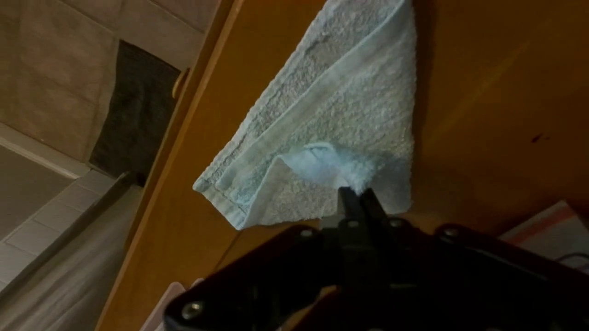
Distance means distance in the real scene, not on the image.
Query: Measure how far the point at (421, 79) and the point at (23, 108) are from each other.
Result: 174.9cm
Query: How far does the point at (478, 96) sit from the point at (103, 242)?
Result: 129.6cm
Query: The point at (100, 209) is how far from the camera?
Result: 129.3cm
Query: quick q: the point at (23, 108) under 100cm from the cam? Return a boolean.
Result: false
Query: What is the depth value of the point at (103, 242)?
Result: 119.2cm
Query: What's the z-distance of the point at (421, 79) from the camera?
Result: 22.4cm
